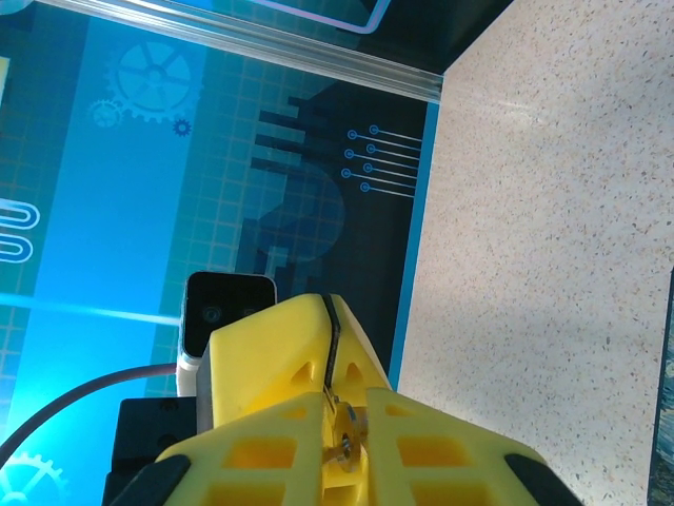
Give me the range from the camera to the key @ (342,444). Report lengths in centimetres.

Looks like 8.6 cm.

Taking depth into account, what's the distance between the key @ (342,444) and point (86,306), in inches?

Straight line: 27.8 in.

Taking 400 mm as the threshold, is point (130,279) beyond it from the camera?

Yes

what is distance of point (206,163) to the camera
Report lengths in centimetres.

It's roughly 70.9 cm from the lens.

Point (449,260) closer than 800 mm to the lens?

Yes

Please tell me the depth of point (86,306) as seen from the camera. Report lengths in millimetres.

That's 661 mm.

